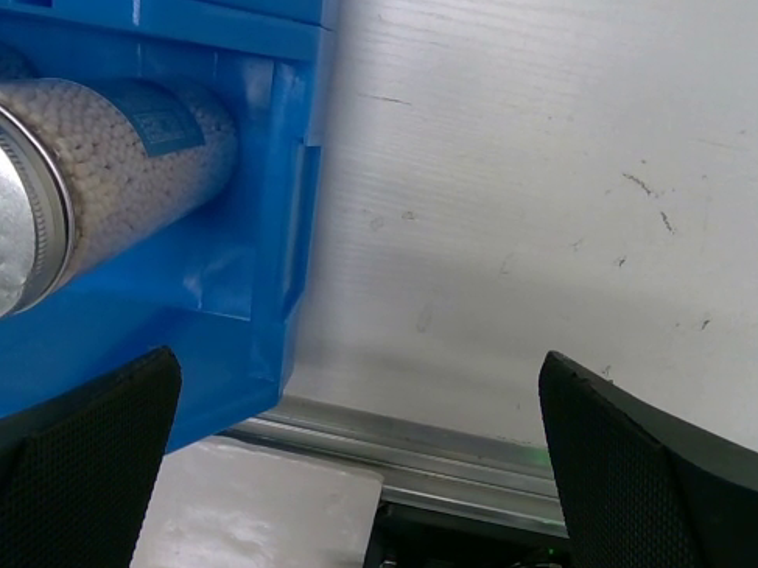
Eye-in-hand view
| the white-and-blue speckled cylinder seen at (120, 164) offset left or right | left by 2.8 inches |
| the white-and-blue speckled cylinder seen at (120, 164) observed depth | 6.9 inches |
